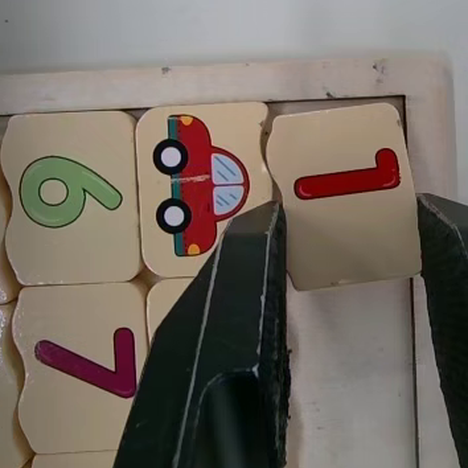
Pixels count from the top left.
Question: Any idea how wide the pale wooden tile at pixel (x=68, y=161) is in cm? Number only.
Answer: 2.6

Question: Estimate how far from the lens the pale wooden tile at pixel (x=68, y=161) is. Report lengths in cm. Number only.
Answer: 10.9

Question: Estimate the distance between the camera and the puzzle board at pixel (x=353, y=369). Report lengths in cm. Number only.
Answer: 11.4

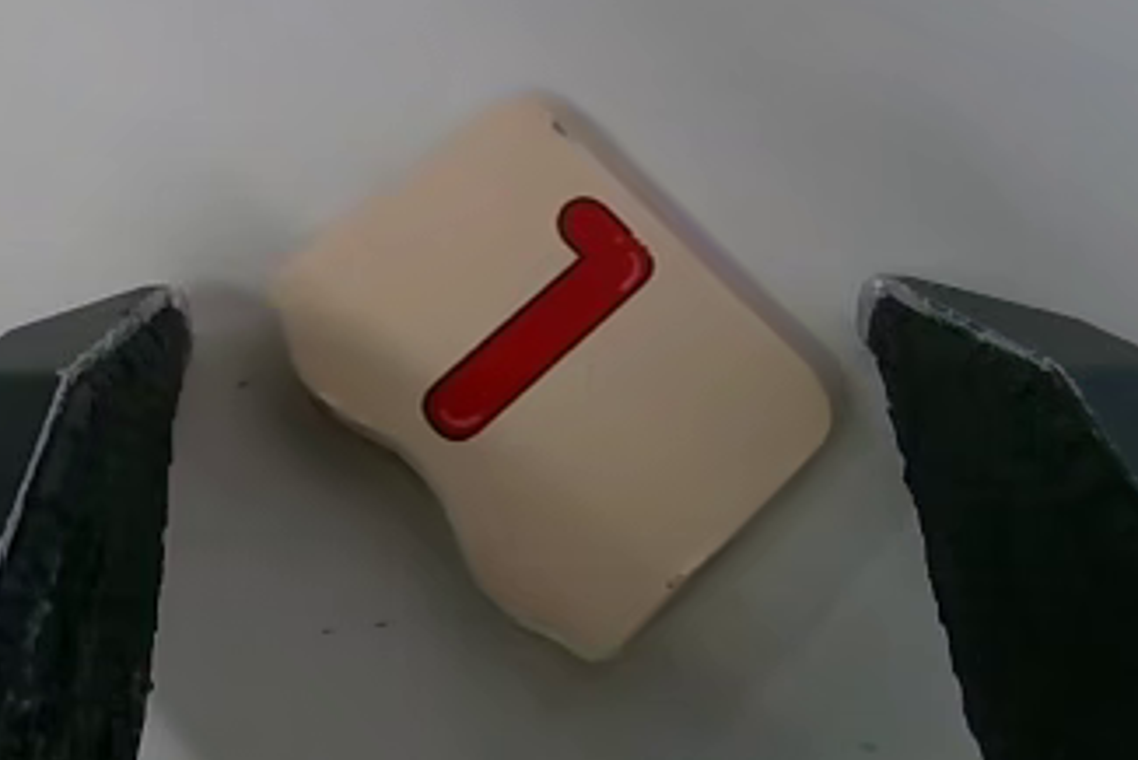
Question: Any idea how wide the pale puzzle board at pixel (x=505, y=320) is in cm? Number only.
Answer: 3.6

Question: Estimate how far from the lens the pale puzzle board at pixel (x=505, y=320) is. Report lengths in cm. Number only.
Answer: 10.2

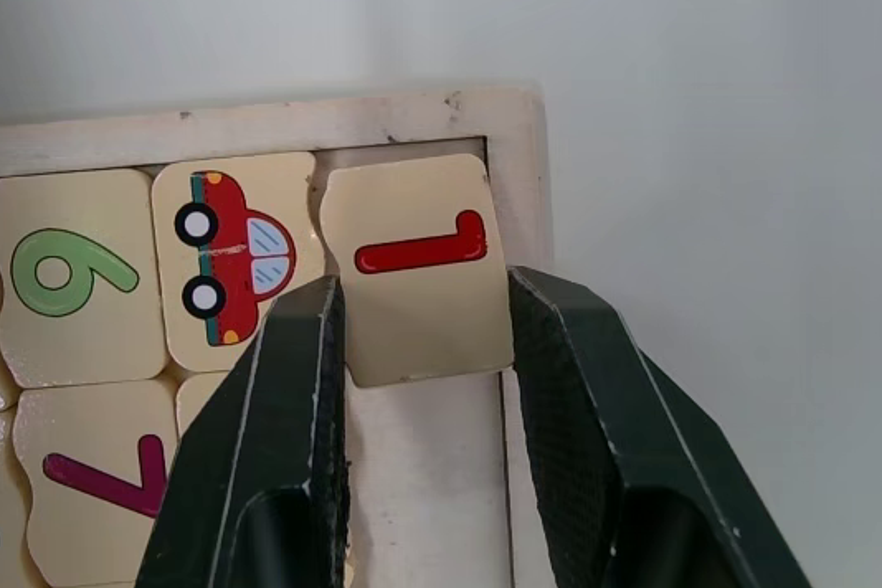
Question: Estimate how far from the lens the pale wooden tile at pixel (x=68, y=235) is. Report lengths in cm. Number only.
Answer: 11.0

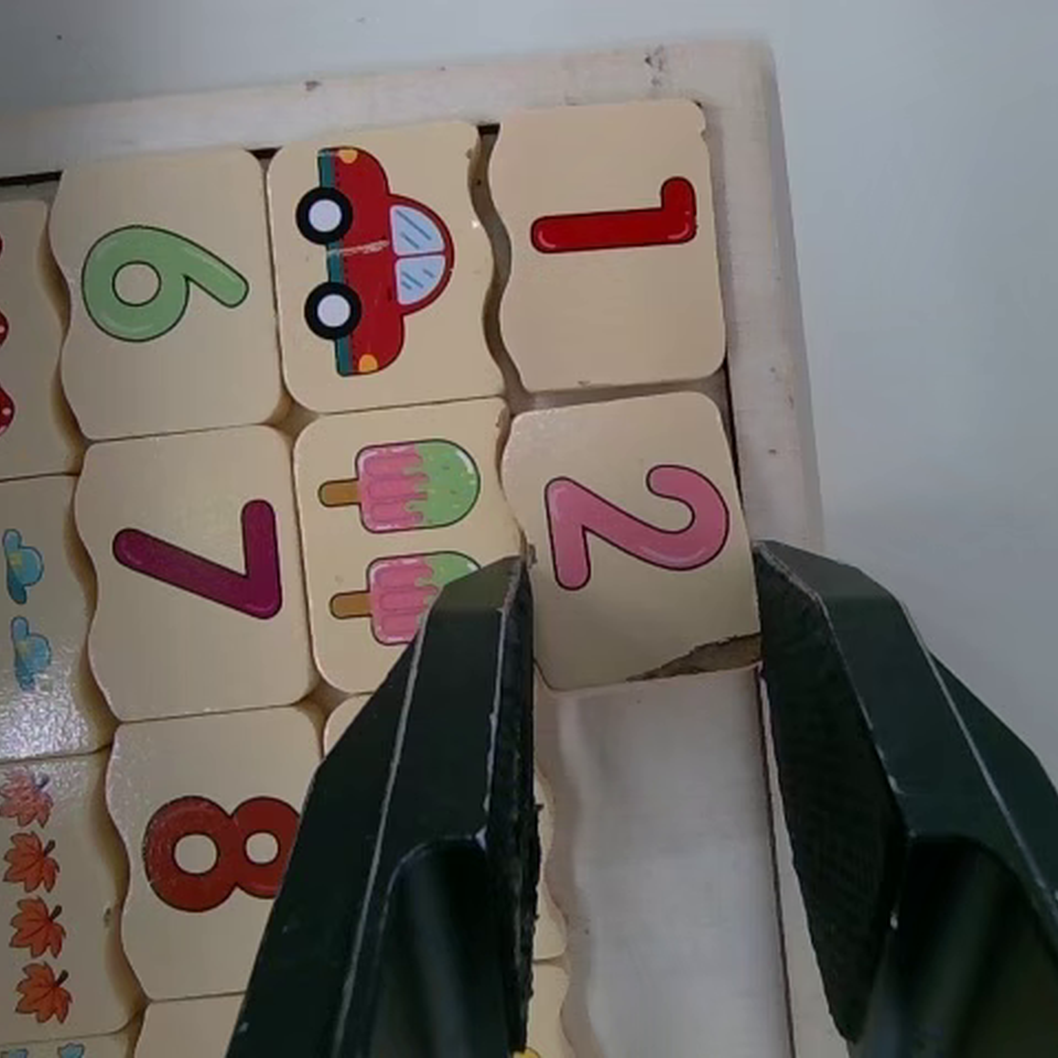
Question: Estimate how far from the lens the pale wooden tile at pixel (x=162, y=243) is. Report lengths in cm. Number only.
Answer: 11.2

